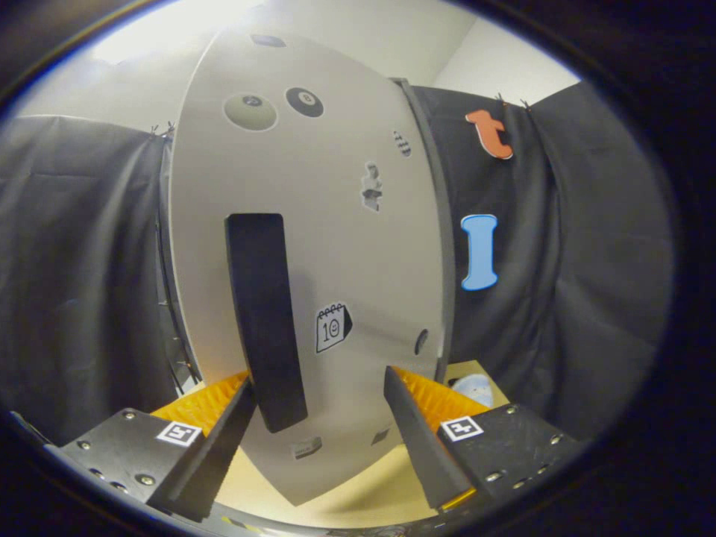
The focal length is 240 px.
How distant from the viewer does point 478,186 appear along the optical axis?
2.750 ft

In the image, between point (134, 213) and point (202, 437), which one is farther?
point (134, 213)

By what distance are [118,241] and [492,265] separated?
4.921 feet

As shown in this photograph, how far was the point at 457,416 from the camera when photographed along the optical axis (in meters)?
0.083

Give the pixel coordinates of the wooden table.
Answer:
(362, 485)

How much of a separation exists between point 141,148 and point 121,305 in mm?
823

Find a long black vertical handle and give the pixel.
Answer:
[262, 313]

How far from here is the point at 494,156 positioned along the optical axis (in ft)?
2.651

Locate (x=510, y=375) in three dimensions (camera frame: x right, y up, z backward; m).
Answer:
(0.825, -0.612, -0.975)

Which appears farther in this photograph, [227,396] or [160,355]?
[160,355]

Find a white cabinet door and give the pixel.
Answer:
[324, 223]

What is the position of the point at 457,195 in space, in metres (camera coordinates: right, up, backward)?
(0.389, 0.318, -0.849)

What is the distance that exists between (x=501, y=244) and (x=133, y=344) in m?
1.591

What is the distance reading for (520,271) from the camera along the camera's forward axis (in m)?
0.884

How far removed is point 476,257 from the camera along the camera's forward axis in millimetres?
886

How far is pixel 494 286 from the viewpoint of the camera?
0.903 m

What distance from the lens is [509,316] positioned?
36.30 inches

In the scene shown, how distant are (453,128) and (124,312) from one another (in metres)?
1.591

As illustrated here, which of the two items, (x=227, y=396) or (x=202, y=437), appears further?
(x=227, y=396)

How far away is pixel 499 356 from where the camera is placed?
96.0 cm
